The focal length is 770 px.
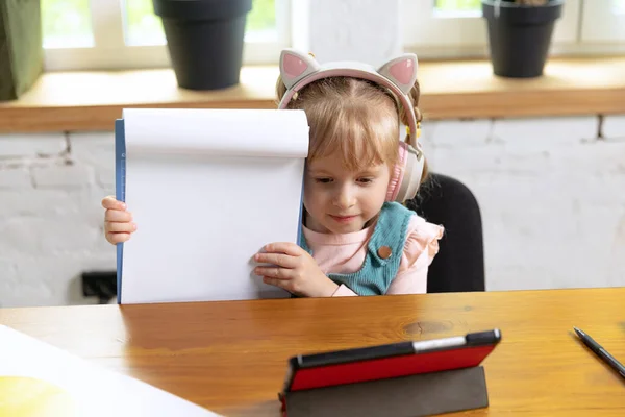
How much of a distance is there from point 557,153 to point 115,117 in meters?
1.05

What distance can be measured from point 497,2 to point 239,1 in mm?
617

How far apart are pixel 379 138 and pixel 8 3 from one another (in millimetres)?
1002

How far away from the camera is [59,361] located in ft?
2.50

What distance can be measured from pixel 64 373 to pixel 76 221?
116cm

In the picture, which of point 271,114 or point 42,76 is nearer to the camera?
point 271,114

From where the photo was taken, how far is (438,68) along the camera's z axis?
2000 mm

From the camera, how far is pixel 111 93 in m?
1.80

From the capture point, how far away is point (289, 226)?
0.94 meters

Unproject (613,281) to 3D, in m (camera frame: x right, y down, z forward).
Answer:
(0.80, 0.20, 2.06)

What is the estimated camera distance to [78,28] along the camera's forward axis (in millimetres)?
2012

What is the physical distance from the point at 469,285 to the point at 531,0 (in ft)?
2.94

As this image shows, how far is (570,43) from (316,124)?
1.27 meters

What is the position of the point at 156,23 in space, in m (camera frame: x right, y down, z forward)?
(-0.41, -0.48, 2.01)

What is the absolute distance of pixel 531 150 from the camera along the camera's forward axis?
1.88 meters

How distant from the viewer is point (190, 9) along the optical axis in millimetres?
1695

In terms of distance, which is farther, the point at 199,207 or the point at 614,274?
the point at 614,274

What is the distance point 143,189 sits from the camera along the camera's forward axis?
892mm

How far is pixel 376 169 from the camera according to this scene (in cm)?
109

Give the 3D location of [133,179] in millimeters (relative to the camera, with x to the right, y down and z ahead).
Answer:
(-204, -33, 883)

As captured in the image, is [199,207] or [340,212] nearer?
[199,207]

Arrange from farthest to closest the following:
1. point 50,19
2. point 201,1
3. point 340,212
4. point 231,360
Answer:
point 50,19 > point 201,1 > point 340,212 > point 231,360

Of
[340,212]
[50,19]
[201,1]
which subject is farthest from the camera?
[50,19]
